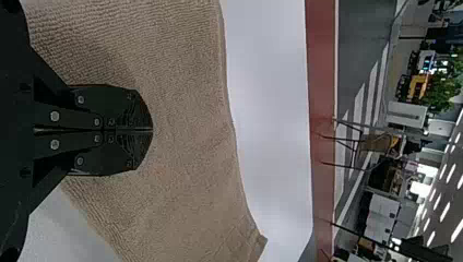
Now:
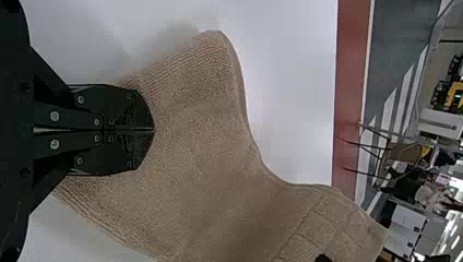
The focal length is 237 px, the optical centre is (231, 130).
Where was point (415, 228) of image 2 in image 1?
[391, 214]
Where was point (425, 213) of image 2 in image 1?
[398, 199]
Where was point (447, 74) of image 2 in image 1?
[407, 69]
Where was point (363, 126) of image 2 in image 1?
[336, 120]
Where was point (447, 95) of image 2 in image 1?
[408, 88]
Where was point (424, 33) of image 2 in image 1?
[384, 31]
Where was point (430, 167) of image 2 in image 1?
[400, 156]
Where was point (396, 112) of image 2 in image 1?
[366, 107]
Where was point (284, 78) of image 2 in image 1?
[257, 64]
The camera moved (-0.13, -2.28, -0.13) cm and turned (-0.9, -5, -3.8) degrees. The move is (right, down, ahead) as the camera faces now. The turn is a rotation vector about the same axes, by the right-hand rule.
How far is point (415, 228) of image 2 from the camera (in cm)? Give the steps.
Same point in image 1: (391, 214)
Lens distortion: small
Without the rotation = (391, 214) rotated by (0.9, 5, 3.8) degrees = (416, 227)
Parallax in x = 416 − 415 = 1 px, too small to triangulate
Depth ≈ 682.7 cm
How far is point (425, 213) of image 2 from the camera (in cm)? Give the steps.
Same point in image 1: (398, 199)
Lens distortion: small
Without the rotation = (398, 199) rotated by (0.9, 5, 3.8) degrees = (425, 212)
Parallax in y = 212 − 213 = -1 px, too small to triangulate
Depth ≈ 674.7 cm
